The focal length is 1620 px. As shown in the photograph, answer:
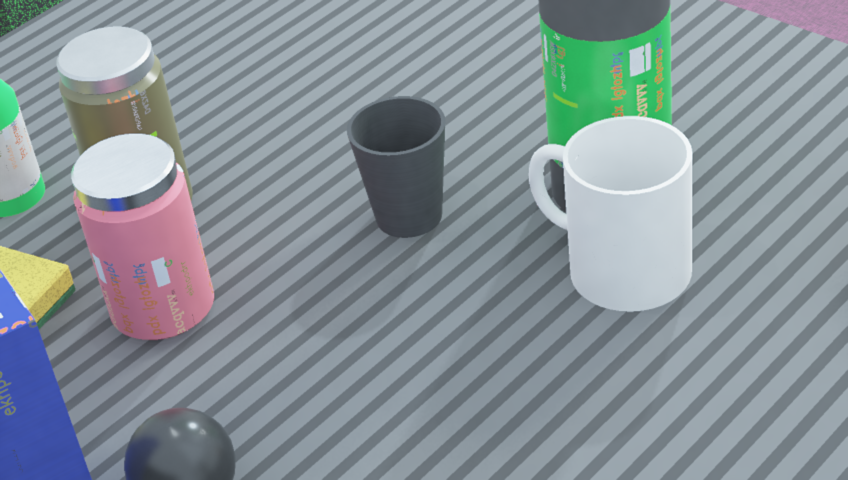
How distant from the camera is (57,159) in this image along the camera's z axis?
1.29 metres

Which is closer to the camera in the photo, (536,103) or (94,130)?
(94,130)

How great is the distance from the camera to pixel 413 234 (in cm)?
116.9

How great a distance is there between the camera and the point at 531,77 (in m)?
1.31

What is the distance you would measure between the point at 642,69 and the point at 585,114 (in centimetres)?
5.1

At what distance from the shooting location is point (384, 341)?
3.578ft

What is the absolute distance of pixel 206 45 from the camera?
1397 mm

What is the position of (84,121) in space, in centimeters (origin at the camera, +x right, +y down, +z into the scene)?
(-23.9, -8.3, 114.0)

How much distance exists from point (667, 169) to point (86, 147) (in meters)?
0.41

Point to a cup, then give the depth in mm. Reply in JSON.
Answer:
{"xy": [404, 174], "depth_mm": 1124}

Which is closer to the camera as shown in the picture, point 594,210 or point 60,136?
point 594,210

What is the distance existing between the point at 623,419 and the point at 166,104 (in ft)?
1.32

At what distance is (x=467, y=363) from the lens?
41.97 inches

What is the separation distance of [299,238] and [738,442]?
1.197 feet

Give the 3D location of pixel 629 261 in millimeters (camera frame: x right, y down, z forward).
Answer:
(134, 14, 1059)

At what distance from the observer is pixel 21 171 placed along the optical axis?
4.021 feet

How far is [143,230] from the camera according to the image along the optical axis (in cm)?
104.8

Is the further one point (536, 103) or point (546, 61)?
point (536, 103)
